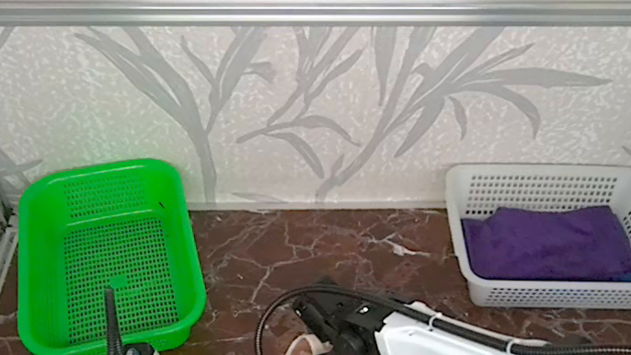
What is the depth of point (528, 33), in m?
1.029
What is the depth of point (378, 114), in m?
1.144
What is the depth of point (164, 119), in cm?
113.9
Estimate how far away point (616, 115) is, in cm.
114.3
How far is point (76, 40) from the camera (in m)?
1.023
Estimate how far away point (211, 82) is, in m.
1.085
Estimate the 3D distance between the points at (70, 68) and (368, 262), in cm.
57.8
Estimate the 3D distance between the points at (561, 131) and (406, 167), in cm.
27.1
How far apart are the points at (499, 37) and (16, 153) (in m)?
0.825
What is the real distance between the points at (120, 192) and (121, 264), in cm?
14.5
